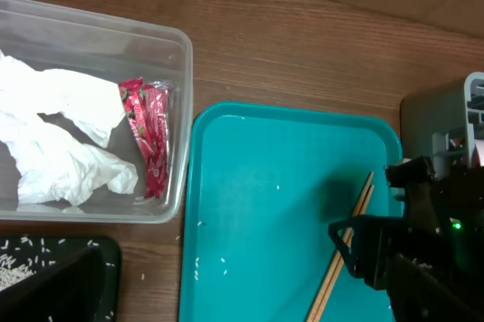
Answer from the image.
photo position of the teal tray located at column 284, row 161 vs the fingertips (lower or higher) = higher
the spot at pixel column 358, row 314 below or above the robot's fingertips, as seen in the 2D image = below
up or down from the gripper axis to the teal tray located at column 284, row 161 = down
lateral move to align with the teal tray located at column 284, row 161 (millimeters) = right 50
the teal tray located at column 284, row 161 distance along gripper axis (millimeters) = 285
